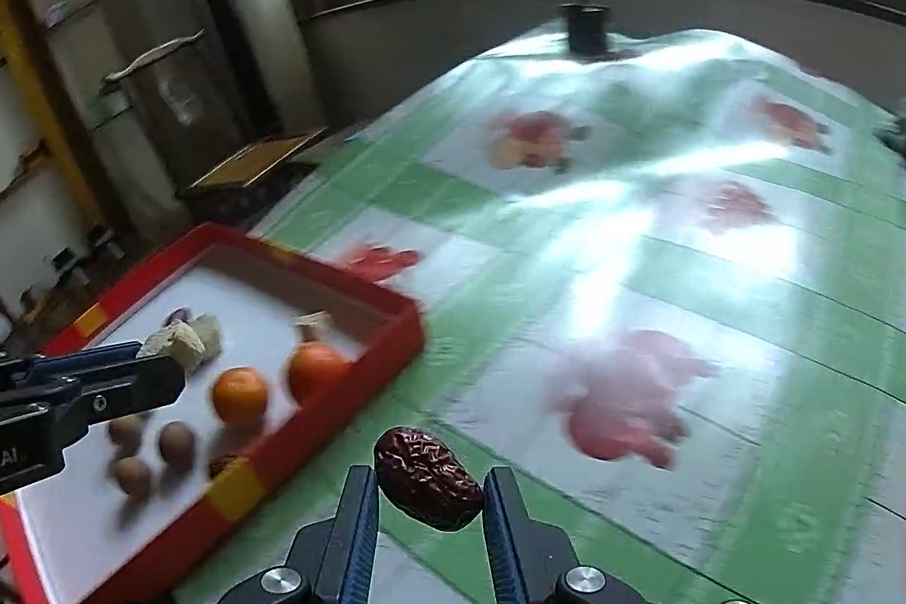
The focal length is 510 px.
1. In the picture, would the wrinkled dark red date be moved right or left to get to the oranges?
left
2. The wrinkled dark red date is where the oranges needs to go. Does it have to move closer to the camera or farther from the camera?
closer
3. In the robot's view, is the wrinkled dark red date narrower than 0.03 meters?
yes
